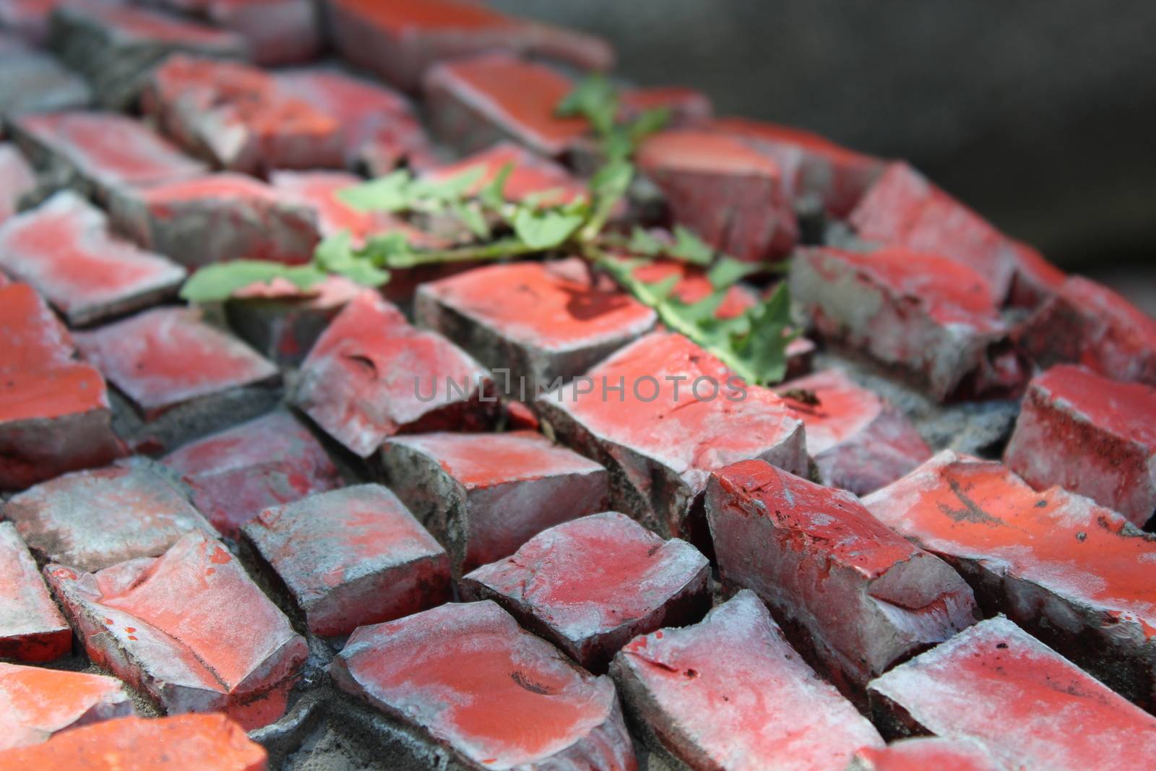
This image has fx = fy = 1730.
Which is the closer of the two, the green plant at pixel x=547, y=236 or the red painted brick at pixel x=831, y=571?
red painted brick
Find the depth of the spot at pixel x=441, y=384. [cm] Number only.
64.6
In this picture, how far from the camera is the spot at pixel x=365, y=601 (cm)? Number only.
56.9
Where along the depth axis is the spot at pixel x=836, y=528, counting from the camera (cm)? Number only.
54.5
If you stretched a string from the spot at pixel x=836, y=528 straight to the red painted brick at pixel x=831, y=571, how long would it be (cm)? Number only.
1.6
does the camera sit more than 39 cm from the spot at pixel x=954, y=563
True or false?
true
